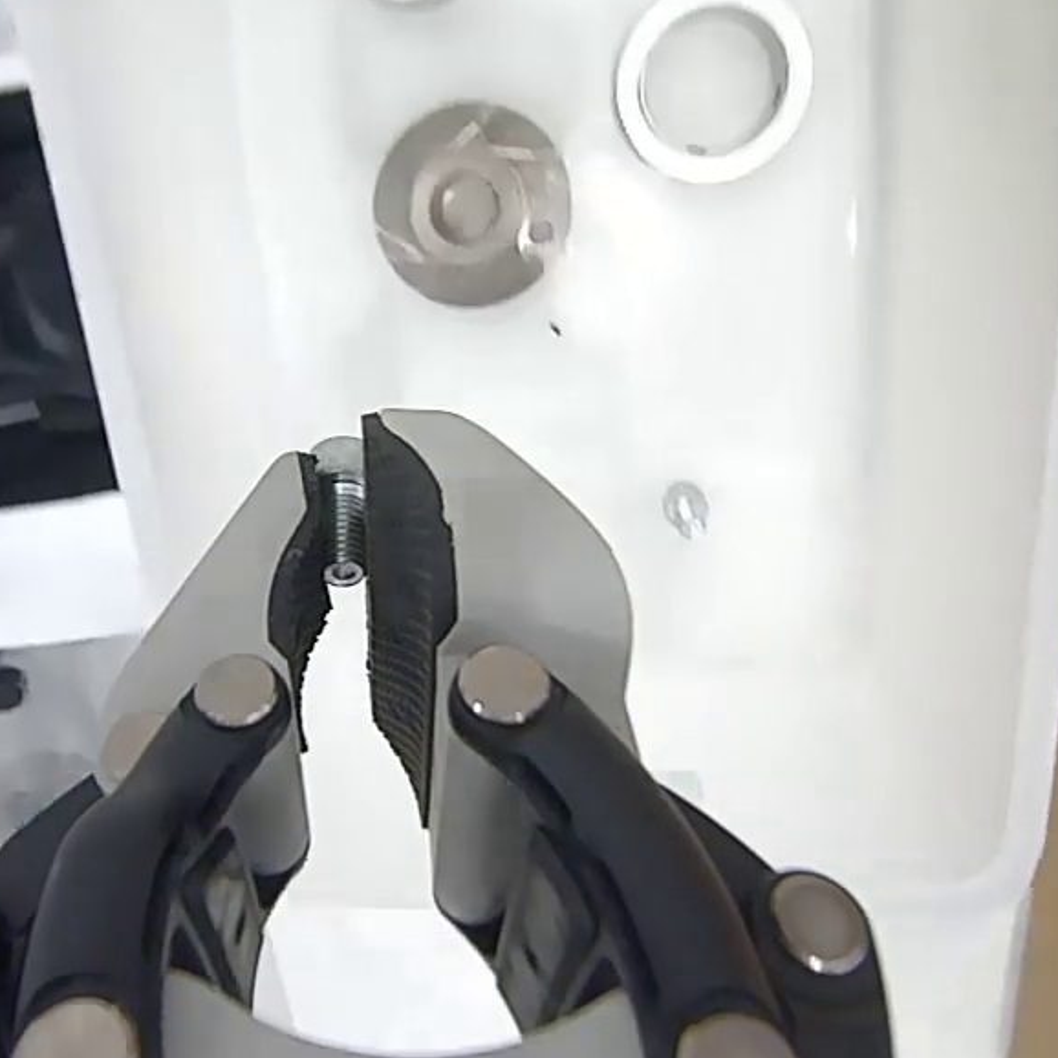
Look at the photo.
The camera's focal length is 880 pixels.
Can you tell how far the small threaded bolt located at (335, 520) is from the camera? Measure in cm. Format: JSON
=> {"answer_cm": 12.5}
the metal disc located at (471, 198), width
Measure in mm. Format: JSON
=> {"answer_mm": 55}
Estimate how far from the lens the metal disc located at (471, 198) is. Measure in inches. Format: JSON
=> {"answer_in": 9.3}
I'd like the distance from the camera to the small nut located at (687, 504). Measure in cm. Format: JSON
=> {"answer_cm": 26.8}
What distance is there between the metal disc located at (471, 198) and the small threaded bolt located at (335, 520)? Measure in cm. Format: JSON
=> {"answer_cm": 14.0}
